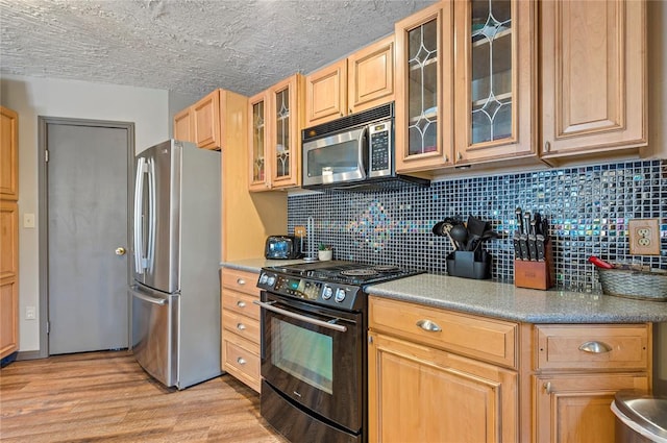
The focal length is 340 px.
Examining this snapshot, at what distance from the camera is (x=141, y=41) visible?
7.91ft

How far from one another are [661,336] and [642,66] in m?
0.95

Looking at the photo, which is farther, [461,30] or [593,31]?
[461,30]

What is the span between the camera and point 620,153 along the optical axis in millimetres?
1414

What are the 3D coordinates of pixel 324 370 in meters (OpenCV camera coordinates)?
(-0.04, 0.74, 1.69)

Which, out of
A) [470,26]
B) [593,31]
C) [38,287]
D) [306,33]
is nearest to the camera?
[593,31]

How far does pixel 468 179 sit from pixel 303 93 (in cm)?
126

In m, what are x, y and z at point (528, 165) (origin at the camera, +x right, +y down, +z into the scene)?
(0.96, -0.28, 1.67)

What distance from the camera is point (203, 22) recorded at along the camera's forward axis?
218 cm

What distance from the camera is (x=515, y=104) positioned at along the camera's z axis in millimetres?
1418

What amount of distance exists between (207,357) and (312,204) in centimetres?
141

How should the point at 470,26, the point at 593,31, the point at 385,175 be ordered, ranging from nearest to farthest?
the point at 593,31
the point at 470,26
the point at 385,175

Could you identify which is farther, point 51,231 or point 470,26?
point 51,231

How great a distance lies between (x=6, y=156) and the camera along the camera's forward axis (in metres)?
2.80

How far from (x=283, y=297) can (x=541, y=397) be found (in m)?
1.26

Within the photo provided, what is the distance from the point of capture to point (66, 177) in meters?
3.11

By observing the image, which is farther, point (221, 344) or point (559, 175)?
point (221, 344)

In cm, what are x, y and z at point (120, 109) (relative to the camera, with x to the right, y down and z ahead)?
(-202, -106, 322)

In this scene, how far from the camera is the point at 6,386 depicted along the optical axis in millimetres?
2488

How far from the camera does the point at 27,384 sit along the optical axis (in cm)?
253

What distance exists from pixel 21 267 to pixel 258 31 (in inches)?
113

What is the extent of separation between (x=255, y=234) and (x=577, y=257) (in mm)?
2169

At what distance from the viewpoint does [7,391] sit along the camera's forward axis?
94.9 inches
